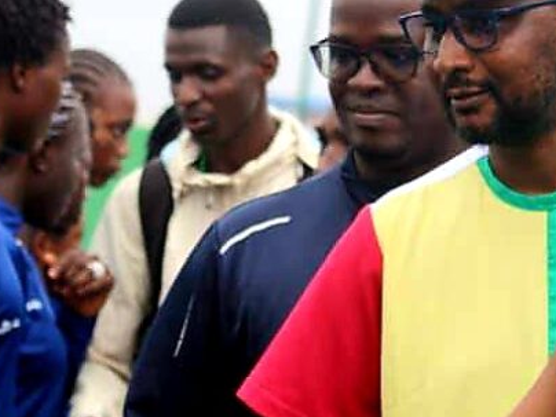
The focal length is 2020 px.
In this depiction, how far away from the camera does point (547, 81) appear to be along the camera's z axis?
4175 mm

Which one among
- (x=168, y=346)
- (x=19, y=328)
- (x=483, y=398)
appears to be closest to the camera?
(x=483, y=398)

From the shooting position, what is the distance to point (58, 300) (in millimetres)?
7696

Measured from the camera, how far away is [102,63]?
10.6 metres

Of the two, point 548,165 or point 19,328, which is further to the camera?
point 19,328

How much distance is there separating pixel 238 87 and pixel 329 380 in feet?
13.5

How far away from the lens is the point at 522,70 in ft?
13.7

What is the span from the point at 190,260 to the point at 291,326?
873mm

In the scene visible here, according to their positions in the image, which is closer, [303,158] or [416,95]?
[416,95]

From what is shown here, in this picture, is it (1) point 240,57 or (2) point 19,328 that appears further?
(1) point 240,57

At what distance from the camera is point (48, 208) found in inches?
300

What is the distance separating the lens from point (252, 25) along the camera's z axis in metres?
8.33

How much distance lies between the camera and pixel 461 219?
13.5 ft

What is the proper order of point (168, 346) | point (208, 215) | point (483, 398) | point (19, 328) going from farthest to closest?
point (208, 215) > point (19, 328) > point (168, 346) > point (483, 398)

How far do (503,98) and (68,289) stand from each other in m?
3.61

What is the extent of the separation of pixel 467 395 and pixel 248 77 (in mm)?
4354

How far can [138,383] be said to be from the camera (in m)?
4.88

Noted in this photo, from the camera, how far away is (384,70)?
5.03 meters

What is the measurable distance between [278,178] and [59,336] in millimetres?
1318

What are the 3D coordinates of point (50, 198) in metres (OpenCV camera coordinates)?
(-0.86, -0.04, 7.58)

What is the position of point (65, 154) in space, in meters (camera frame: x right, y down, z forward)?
(-0.80, -0.20, 7.57)

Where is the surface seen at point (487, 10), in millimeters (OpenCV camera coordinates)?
(437, -413, 4242)

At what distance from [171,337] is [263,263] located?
12.3 inches
